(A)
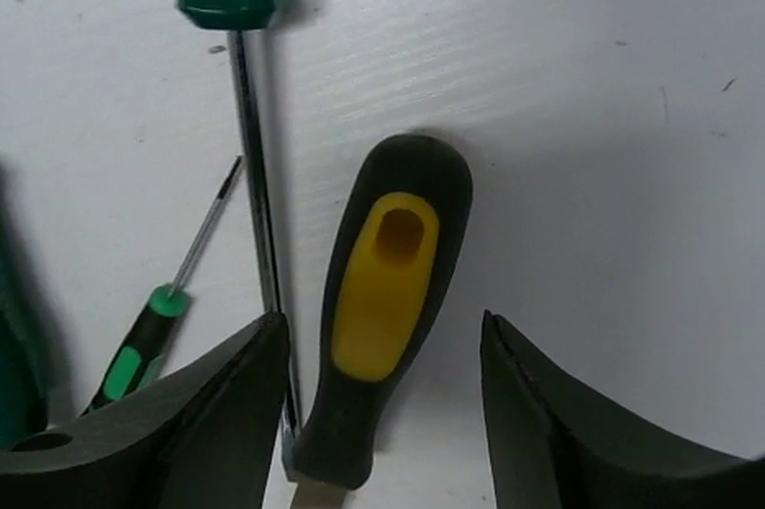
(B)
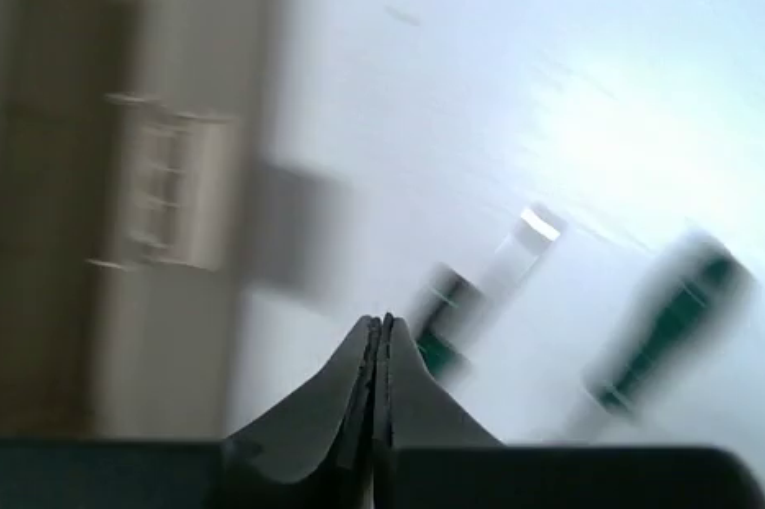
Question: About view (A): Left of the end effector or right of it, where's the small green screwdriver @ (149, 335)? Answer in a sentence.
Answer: I'm going with left.

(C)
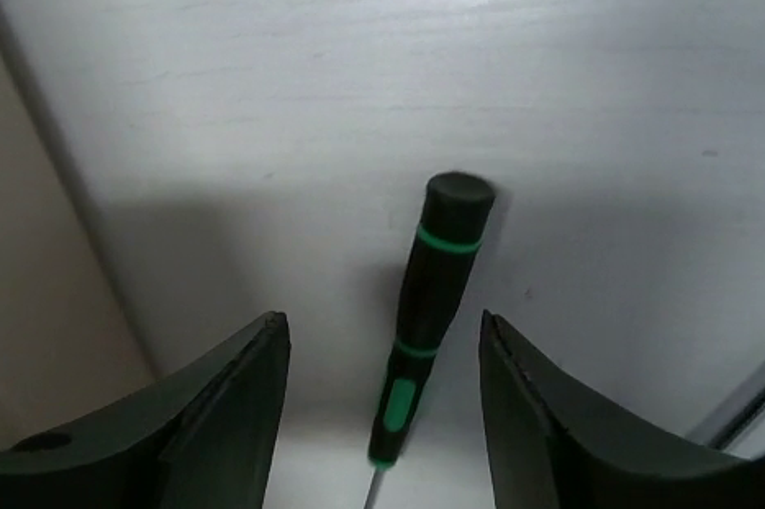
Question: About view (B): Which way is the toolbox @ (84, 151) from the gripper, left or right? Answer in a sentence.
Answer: I'd say left.

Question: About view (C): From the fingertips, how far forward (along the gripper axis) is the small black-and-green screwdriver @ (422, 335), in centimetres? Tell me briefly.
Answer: Around 1.1 cm to go.

